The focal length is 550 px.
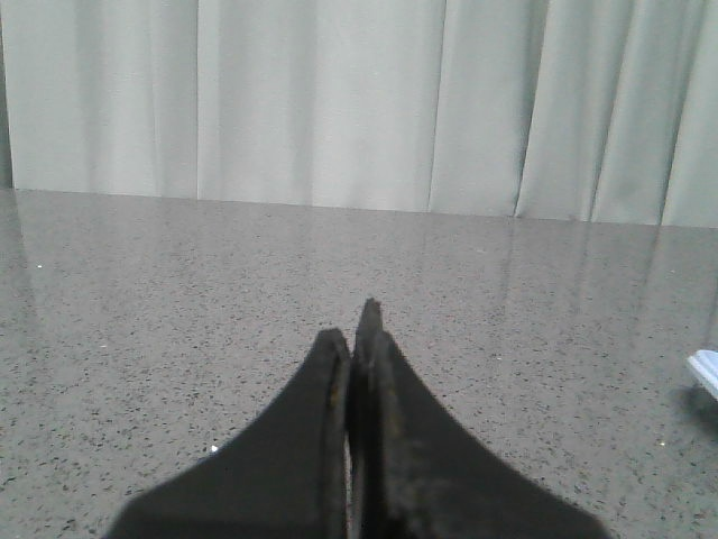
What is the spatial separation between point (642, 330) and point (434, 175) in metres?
0.378

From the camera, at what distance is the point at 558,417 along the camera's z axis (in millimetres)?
304

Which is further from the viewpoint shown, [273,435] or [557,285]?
[557,285]

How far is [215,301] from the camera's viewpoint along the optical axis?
0.433 meters

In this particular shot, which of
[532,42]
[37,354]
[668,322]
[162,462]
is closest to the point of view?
[162,462]

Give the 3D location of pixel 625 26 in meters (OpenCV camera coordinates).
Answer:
(0.328, -0.269, 0.685)

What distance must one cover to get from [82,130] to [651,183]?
76.6 cm

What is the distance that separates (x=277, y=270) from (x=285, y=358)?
0.552ft

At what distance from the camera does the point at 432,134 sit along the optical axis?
727 millimetres

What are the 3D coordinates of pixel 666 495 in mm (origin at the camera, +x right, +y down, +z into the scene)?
(138, 113, 249)

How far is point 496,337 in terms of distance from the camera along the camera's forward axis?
0.397 m

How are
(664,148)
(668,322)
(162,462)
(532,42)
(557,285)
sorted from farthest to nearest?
(664,148)
(532,42)
(557,285)
(668,322)
(162,462)

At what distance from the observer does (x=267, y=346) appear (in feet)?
1.201

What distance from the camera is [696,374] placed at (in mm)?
302

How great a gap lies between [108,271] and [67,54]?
37.8 cm

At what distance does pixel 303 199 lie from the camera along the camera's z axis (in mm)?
766

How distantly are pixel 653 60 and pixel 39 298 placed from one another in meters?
0.725

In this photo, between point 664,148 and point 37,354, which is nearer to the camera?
point 37,354

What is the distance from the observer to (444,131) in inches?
28.53

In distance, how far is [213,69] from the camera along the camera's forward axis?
710 millimetres

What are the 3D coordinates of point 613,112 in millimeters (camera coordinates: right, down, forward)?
(325, -169, 712)

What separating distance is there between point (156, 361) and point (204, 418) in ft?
0.239

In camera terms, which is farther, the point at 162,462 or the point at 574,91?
the point at 574,91
